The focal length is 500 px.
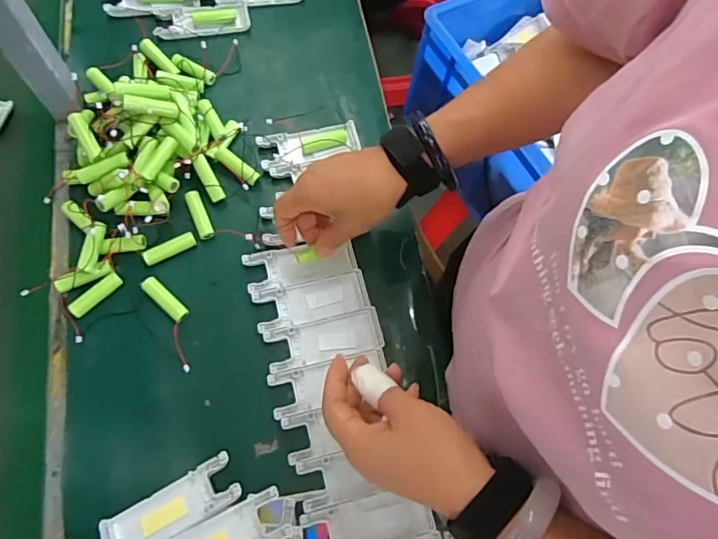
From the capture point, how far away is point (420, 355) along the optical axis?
18.48 inches

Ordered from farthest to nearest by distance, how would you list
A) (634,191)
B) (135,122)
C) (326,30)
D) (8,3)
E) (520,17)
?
(520,17)
(326,30)
(135,122)
(8,3)
(634,191)

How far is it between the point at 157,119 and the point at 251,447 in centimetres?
32.0

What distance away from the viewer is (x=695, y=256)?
172 mm

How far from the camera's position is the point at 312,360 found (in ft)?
1.51

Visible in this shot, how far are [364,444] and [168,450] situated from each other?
0.20 metres

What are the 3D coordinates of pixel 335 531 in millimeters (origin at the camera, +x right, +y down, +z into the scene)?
(-19, 213, 414)

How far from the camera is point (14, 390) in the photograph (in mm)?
472

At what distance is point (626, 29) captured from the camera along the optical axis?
277 millimetres

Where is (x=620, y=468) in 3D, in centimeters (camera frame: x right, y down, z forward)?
(10.5, 7.9, 20.2)

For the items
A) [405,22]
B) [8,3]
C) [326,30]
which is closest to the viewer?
[8,3]

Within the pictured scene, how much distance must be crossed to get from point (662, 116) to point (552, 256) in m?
0.08

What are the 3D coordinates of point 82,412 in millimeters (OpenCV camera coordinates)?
(-236, 121, 432)

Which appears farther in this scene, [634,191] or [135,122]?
[135,122]

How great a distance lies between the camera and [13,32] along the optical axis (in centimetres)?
41.7

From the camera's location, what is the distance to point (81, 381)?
440 mm

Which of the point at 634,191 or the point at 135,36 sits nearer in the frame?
the point at 634,191

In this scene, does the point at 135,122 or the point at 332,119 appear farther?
the point at 332,119

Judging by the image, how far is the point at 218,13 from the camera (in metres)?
0.58

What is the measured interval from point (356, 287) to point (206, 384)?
0.16 m

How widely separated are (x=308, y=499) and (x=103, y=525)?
0.16 m

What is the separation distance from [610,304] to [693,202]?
0.158ft

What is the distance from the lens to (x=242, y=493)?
0.41 metres
